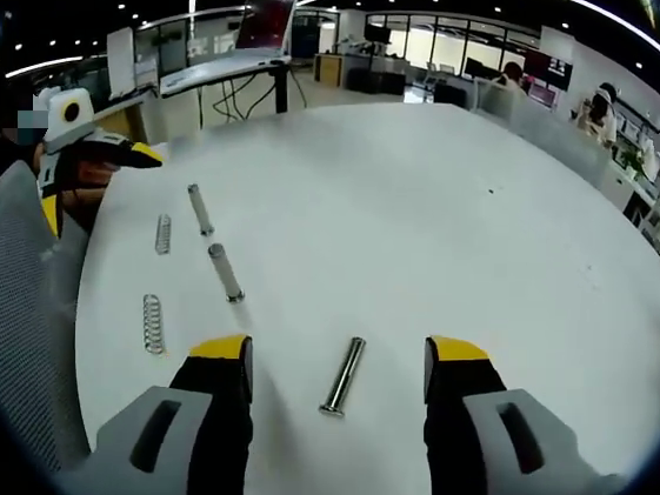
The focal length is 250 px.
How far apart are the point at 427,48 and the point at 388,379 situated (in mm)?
5964

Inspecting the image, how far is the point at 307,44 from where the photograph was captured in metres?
3.776

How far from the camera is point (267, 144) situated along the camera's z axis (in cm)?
42.2

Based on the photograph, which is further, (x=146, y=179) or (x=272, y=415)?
(x=146, y=179)

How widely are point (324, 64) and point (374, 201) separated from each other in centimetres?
508.3

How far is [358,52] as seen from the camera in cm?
381.7

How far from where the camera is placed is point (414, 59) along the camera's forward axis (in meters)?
4.057

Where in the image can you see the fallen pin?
[342, 376]

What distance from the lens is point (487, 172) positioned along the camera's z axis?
15.65 inches

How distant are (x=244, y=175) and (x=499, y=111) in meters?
2.302

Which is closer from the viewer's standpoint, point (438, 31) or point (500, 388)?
point (500, 388)

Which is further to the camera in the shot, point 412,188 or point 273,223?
point 412,188

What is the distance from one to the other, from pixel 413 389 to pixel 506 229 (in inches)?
9.92

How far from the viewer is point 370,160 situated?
383mm

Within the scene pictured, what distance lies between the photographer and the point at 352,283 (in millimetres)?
212

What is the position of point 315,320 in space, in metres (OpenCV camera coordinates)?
(-0.011, 0.056, 0.186)

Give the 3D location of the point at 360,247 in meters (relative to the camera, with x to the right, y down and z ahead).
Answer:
(0.030, 0.000, 0.243)

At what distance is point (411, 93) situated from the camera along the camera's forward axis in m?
4.035
